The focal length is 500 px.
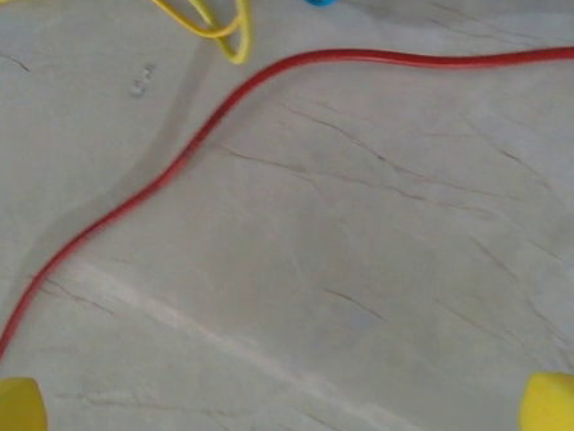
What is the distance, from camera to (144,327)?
0.157m

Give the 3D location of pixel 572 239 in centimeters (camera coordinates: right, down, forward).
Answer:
(7.7, 0.6, 13.7)

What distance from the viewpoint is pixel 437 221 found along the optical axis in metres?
0.142

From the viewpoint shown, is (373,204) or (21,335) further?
(21,335)

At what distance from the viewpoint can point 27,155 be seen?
6.20 inches

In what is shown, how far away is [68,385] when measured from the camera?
16.3 centimetres

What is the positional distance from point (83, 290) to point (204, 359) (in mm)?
45

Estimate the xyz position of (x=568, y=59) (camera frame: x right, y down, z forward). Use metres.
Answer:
(0.074, -0.041, 0.133)

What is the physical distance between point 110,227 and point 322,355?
76 mm

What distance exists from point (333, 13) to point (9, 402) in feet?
0.396

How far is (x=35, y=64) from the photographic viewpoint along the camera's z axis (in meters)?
0.154

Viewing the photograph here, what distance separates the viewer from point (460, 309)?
14.3cm

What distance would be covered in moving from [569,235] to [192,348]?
0.113 m

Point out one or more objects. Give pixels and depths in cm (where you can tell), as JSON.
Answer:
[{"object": "marble table", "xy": [381, 312], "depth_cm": 14.6}, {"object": "red cable", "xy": [381, 57]}]

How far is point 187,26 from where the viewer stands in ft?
0.475

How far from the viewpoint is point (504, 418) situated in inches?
5.67
